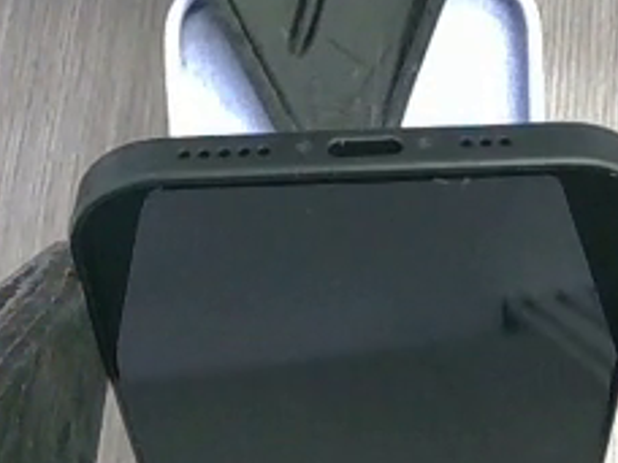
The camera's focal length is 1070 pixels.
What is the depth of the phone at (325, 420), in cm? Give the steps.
True size ≈ 6.7 cm
Edges: (126, 427), (614, 411)
Apparent size = sqrt((614 - 126)^2 + (427 - 411)^2) = 488 px
Distance from the camera = focal length * true size / apparent size = 1070 * 6.7 / 488 = 14.7 cm
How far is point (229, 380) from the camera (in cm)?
14.1
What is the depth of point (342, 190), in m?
0.121
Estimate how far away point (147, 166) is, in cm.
12.1
